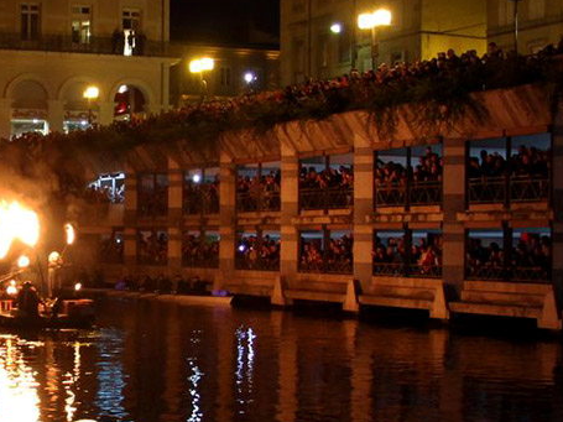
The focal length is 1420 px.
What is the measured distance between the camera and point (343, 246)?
4986cm

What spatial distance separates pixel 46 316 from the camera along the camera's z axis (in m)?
39.7

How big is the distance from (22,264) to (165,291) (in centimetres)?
1687

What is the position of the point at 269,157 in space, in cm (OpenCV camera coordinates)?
(-48, -202, 5400)

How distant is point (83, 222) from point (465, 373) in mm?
41030

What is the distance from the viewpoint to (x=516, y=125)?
41.7 m

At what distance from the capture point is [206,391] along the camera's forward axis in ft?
85.7

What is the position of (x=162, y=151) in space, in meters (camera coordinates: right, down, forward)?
(-5.07, -2.54, 60.51)

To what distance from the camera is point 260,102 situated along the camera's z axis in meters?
51.5

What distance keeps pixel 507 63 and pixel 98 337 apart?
44.4 feet

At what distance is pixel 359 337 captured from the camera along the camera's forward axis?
39.0m

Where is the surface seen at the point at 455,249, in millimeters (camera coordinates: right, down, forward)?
(5265, 1165, 43829)

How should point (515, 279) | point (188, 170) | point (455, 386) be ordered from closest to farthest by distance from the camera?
1. point (455, 386)
2. point (515, 279)
3. point (188, 170)

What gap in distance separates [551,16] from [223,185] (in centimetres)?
2067

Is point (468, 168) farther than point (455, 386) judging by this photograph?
Yes

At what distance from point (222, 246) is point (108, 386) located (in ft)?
97.6

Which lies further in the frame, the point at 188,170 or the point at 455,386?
the point at 188,170

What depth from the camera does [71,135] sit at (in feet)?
221

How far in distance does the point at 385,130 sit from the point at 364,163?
8.58 feet

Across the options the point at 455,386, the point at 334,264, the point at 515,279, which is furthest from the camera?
the point at 334,264

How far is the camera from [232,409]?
935 inches

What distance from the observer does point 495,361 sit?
32.4 metres

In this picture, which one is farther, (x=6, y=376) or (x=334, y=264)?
(x=334, y=264)
